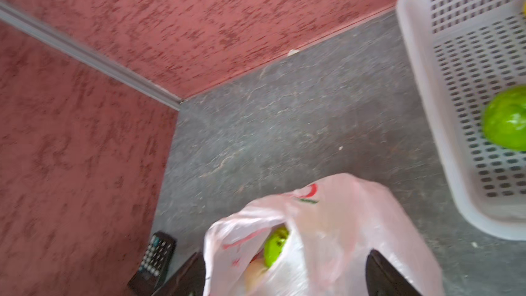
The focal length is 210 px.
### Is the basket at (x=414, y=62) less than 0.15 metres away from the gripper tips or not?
no

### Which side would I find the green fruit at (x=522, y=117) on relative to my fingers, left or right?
right

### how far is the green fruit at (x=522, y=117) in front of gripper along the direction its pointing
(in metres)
0.157 metres

